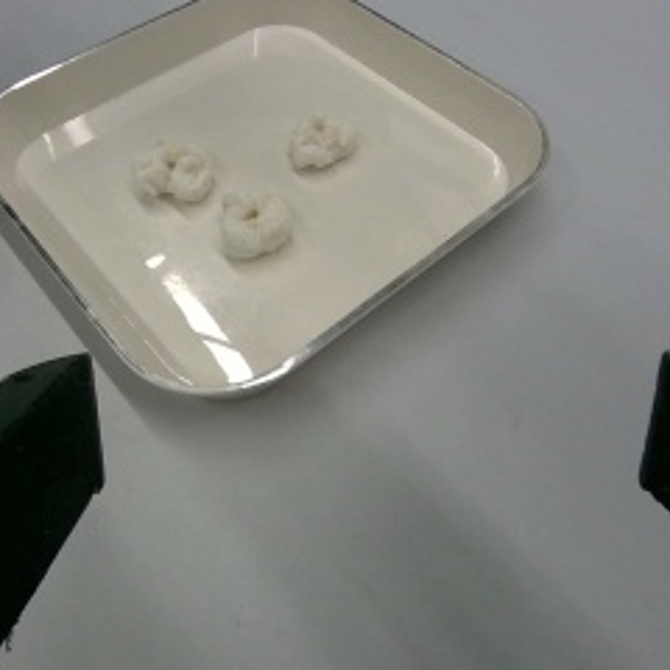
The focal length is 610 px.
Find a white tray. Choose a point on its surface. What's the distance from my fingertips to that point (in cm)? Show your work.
Where the fingertips would meet: pixel (362, 369), depth ≈ 11.2 cm
White tray: pixel (210, 79), depth ≈ 23.7 cm
Forward = object depth − fingertip depth = 23.7 − 11.2 = 12.5 cm
Right of the fingertips ≈ -4.9 cm
Down from the fingertips ≈ -10.6 cm
Total distance = √(forward² + right² + down²) = √(12.5² + (-4.9)² + (-10.6)²) = 17.1 cm
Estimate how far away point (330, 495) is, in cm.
14.9
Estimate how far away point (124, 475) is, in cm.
15.3
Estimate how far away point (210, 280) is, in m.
0.183
